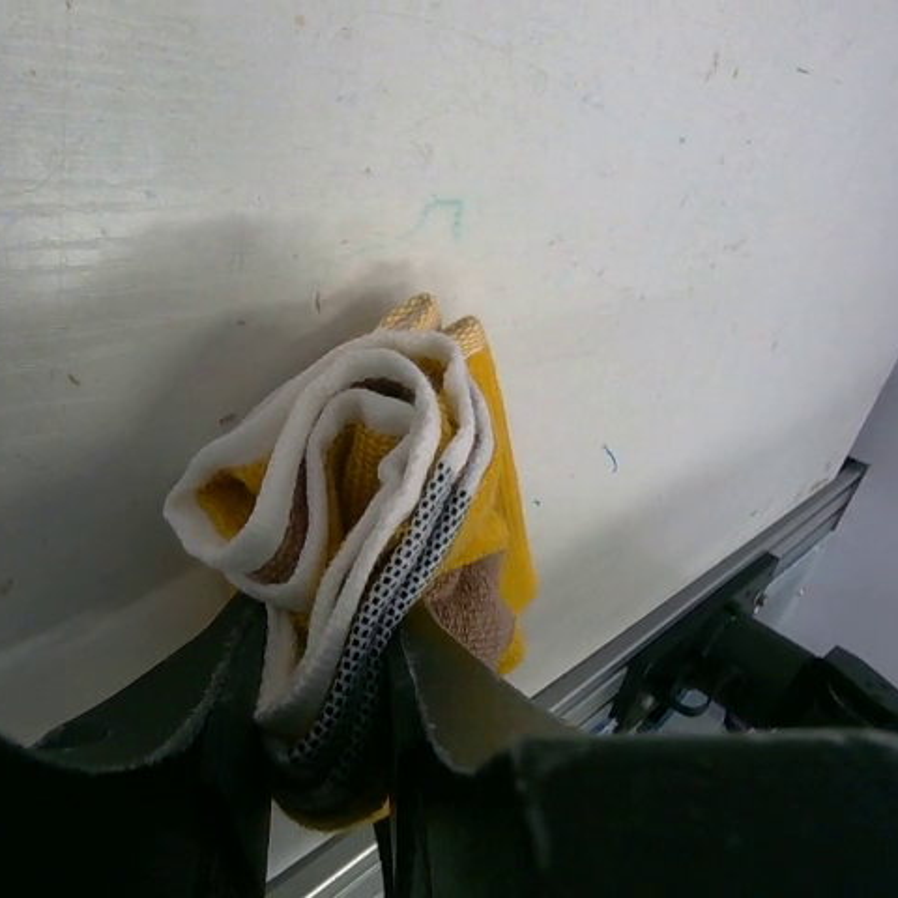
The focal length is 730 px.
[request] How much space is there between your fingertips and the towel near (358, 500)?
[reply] The gap is 3.1 cm.
